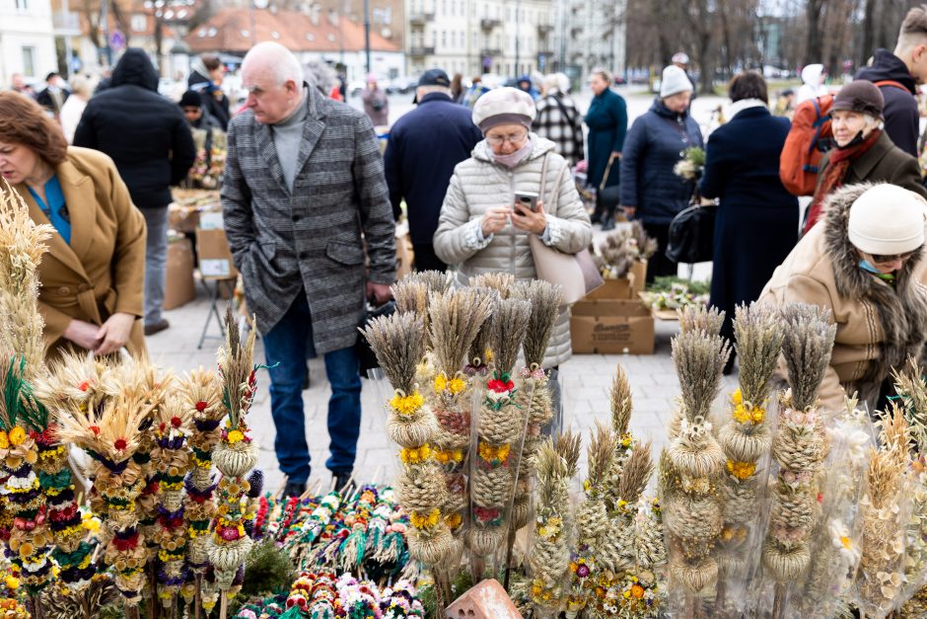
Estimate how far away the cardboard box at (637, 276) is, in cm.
584.8
